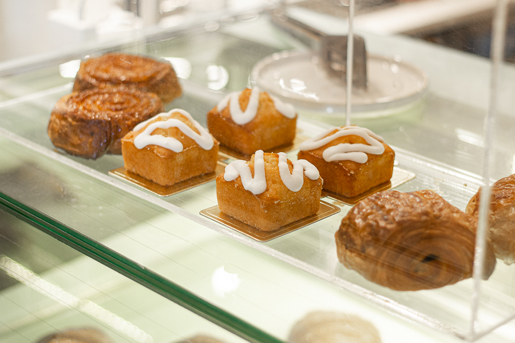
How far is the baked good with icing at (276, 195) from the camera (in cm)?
78.8
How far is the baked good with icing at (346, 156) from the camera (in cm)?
81.7
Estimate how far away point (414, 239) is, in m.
0.722
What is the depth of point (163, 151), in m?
0.845
